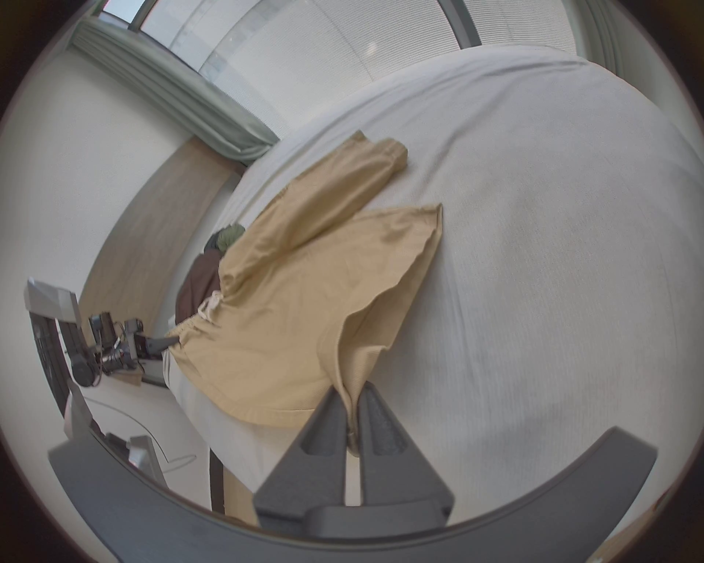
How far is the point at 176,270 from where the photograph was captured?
29.95 inches

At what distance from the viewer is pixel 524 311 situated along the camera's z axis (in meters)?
0.108

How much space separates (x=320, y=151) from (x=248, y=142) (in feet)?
3.191

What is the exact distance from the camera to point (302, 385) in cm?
16.6

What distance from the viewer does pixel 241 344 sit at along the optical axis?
0.254m

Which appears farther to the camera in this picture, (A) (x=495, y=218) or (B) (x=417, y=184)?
(B) (x=417, y=184)

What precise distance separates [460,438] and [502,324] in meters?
0.087

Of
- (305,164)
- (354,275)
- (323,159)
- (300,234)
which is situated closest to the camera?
(354,275)

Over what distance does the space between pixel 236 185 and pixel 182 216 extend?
0.493m

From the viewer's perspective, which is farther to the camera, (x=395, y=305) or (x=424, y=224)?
(x=424, y=224)

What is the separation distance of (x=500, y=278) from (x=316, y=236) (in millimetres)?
238

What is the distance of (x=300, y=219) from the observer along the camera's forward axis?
27.6 cm

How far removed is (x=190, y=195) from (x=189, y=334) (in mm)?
1019

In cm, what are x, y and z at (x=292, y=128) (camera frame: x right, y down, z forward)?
(-40.5, -104.6, 104.4)

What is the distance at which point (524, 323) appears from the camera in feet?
0.345

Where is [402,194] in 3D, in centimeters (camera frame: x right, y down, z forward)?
(6.4, -11.0, 22.1)

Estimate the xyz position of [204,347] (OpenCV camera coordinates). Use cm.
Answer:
(-25.6, 11.4, 26.8)

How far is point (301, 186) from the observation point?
37.8 cm

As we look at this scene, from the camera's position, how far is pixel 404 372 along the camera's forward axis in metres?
0.142

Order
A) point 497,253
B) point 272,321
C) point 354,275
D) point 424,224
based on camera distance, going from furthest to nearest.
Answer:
point 272,321 → point 354,275 → point 424,224 → point 497,253

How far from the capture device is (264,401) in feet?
0.574

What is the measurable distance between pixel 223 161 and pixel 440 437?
1601 millimetres

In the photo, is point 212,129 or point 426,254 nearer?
point 426,254
